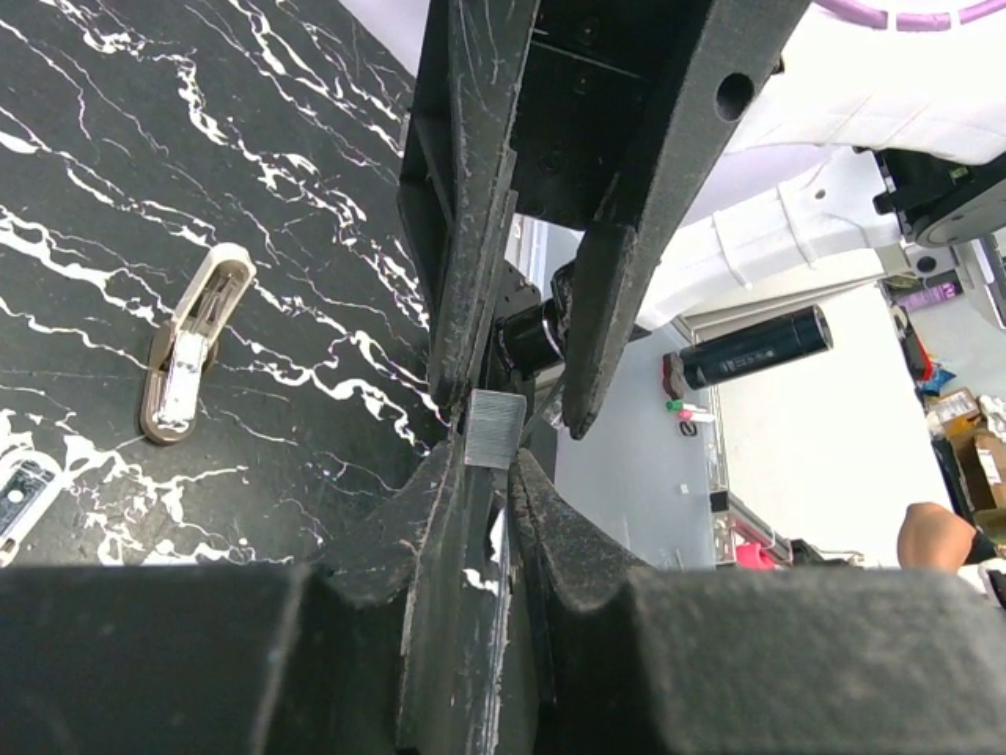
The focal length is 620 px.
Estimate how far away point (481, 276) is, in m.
0.129
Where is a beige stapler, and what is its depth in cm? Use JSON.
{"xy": [189, 338], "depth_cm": 33.7}
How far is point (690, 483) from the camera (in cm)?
86.4
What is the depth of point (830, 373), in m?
1.320
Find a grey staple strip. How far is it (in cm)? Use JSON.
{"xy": [497, 427], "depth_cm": 14.4}
